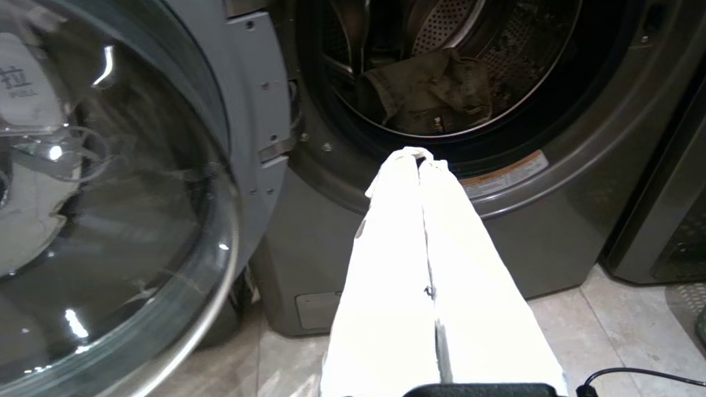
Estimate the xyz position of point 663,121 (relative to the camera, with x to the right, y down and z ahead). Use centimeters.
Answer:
(46.0, -11.3, 63.4)

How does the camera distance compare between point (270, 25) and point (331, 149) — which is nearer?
point (270, 25)

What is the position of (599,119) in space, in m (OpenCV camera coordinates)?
(0.366, -0.118, 0.642)

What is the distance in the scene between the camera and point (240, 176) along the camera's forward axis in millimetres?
472

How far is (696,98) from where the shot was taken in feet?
2.12

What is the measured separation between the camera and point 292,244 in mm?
675

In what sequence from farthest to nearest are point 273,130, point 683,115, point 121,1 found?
point 683,115, point 273,130, point 121,1

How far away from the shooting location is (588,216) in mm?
746

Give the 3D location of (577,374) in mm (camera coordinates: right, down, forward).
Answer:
(405, 318, 785)

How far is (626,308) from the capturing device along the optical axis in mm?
889

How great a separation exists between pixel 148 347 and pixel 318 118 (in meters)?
0.33

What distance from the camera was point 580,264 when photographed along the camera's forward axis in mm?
849

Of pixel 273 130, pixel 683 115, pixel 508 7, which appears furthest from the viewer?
pixel 508 7

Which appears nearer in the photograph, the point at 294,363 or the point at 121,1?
the point at 121,1

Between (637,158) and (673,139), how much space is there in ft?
0.28

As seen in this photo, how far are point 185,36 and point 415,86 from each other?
1.450 ft

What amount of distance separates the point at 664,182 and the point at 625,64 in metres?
0.26

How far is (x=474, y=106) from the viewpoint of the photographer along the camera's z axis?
2.418ft

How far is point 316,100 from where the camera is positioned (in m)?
0.55

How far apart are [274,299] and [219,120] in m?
0.43

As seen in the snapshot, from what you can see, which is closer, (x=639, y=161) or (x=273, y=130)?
(x=273, y=130)

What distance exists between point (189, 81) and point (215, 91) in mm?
30

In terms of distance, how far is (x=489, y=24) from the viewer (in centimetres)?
101.6
